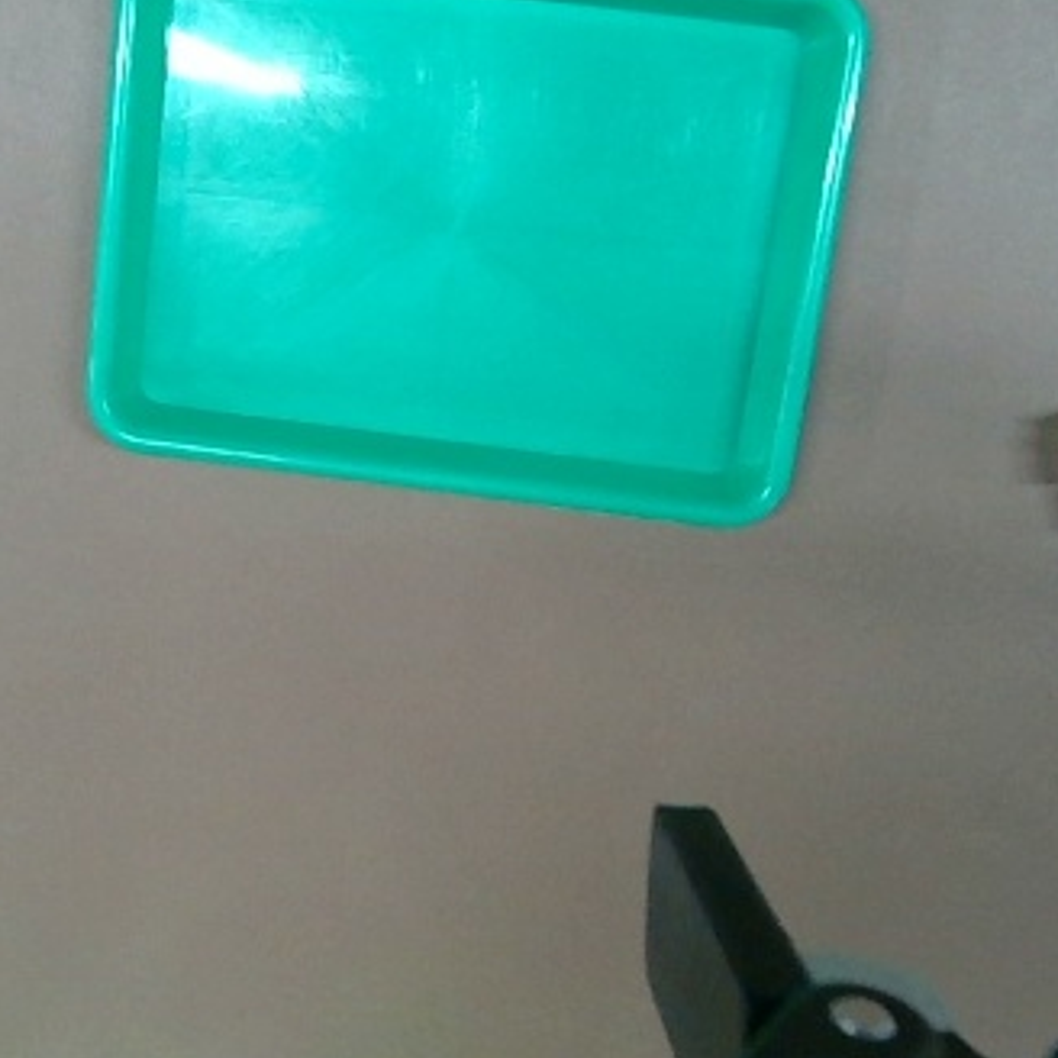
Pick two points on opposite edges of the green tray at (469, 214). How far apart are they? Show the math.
Real size: about 33.5 cm
Opposite edges: (106, 174), (830, 258)
Apparent size = sqrt((830 - 106)^2 + (258 - 174)^2) = 729 px
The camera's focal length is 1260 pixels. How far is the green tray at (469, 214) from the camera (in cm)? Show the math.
Depth = focal length * real size / apparent size = 1260 * 33.5 / 729 = 57.9 cm
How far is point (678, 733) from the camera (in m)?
0.640
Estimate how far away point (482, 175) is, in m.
0.593
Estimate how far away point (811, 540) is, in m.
0.617
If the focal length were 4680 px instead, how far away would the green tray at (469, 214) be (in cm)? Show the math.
Depth = focal length * real size / apparent size = 4680 * 33.5 / 729 = 215.1 cm
